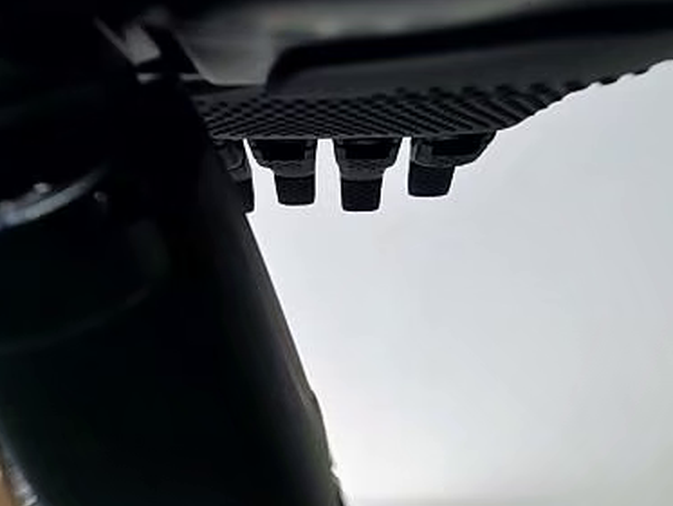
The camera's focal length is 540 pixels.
1. How far does pixel [556, 131] lie from the point of view of this shot? No need to be exact.
24 in.
2. Does pixel [598, 382] lie beyond 10 in of the camera?
Yes.
3. Compared to pixel [267, 62], how much farther from the lens is pixel [538, 411]? No need to be exact.
23 in.
4. Checking: how far is pixel [470, 487] from my camera right now? No need to be exact.
27 in.
5. Camera-to-pixel [533, 232] range? No need to be exact.
24 in.
6. Say how far pixel [516, 472] is from pixel [598, 382]. No need to be exact.
6 in.
